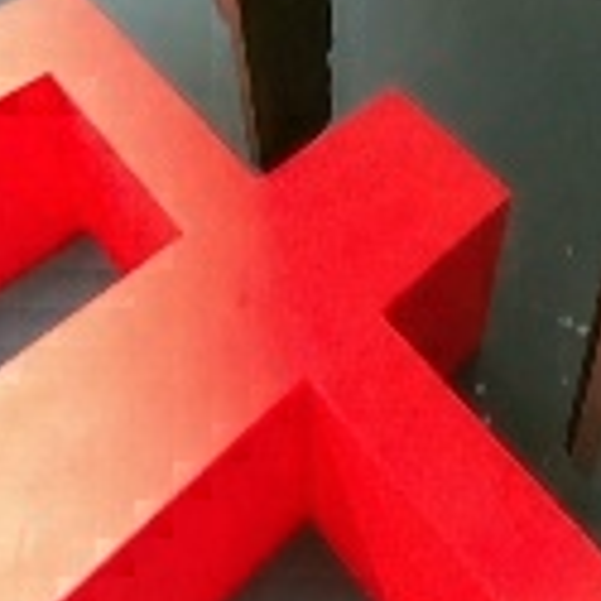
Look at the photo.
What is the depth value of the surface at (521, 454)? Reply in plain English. Its depth is about 13.9 cm.
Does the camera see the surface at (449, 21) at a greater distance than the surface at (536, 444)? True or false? True.
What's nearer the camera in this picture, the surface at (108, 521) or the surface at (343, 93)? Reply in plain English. The surface at (108, 521), it seems.
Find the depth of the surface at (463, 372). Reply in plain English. Close to 15.0 cm.
